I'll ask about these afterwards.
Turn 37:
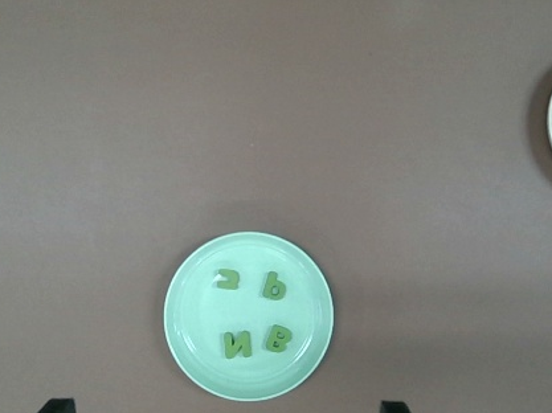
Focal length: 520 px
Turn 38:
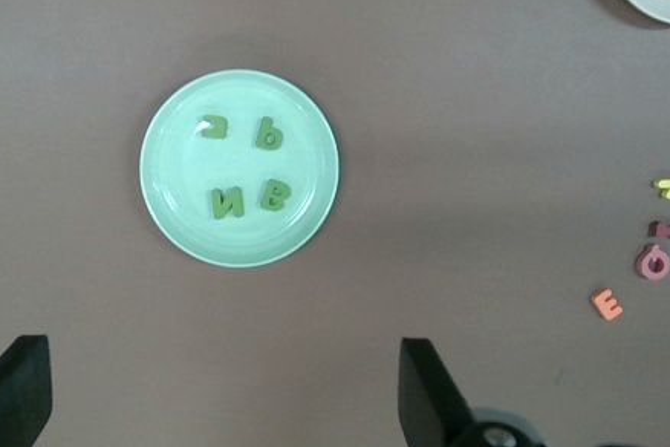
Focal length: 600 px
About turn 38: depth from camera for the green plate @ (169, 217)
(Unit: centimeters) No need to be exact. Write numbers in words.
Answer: Sixty-one centimetres.
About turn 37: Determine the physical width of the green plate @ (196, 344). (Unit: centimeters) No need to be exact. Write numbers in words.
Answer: Twenty centimetres.
